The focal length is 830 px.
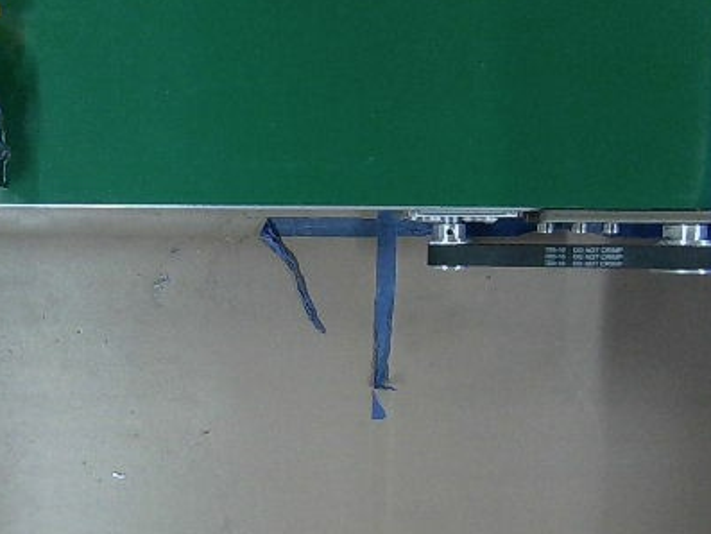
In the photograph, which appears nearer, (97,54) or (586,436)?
(97,54)

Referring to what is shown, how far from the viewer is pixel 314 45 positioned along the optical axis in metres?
0.364

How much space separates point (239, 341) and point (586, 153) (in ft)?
0.630

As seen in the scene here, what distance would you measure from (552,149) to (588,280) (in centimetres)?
10.1

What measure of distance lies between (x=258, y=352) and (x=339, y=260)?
0.064 metres

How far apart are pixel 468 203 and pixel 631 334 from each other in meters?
0.139

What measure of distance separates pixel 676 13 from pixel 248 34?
0.597 ft

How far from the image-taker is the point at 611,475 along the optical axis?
1.484 feet

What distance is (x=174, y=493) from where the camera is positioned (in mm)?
434

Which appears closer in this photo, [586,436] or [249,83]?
[249,83]

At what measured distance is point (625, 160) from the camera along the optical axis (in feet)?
1.230

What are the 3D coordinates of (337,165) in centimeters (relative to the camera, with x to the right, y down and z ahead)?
(-0.8, -4.4, 36.5)

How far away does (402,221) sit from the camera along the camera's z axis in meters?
0.438

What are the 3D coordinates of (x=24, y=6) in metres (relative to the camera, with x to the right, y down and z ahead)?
(-0.143, -0.113, 0.355)

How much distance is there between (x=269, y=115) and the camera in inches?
14.29

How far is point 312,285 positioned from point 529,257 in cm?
11.2

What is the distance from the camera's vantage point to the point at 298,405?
43.8 cm

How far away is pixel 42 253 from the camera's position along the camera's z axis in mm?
424

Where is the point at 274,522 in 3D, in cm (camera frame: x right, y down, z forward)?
(-4.3, 13.7, 43.9)

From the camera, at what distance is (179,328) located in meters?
0.431
